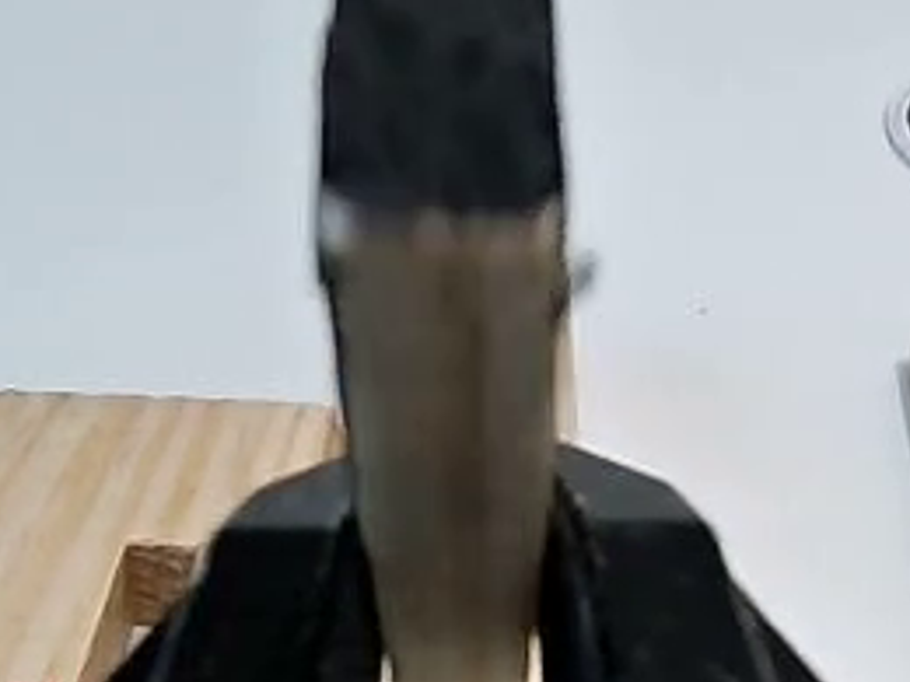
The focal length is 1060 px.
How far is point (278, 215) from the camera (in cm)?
27.1
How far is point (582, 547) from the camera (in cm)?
7.6
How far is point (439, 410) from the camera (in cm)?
6.1
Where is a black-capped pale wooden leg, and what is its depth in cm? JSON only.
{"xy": [446, 368], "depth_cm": 5.8}
